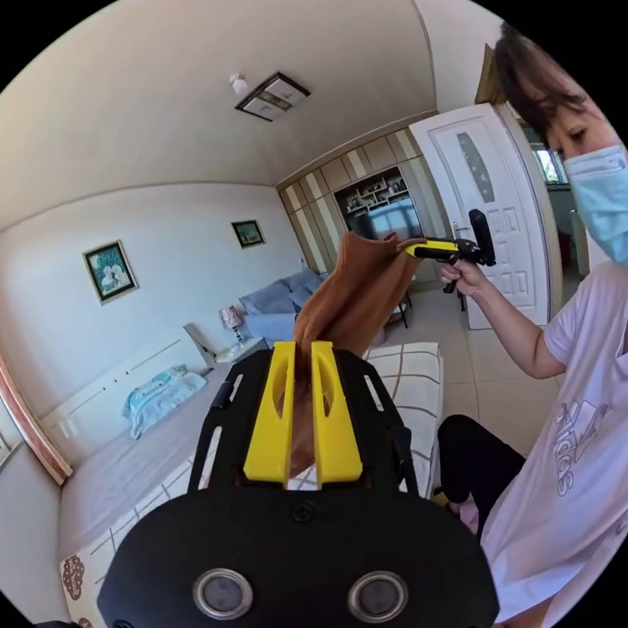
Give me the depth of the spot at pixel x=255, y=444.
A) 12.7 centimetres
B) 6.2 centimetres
B)
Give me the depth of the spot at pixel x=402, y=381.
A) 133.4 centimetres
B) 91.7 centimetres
B)
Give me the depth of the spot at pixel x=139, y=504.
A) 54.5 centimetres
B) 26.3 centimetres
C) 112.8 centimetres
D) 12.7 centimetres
A)
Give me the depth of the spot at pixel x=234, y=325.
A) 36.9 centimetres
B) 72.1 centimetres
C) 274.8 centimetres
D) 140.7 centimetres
C)
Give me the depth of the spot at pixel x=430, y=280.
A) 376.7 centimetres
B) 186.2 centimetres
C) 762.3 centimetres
A)
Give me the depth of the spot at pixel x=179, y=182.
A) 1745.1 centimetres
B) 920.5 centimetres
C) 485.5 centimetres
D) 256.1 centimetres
D)
